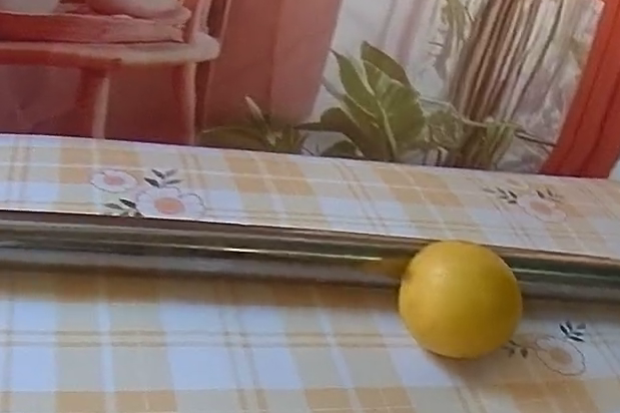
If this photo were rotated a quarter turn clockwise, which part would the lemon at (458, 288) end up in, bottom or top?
bottom

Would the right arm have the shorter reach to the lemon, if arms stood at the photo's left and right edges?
yes

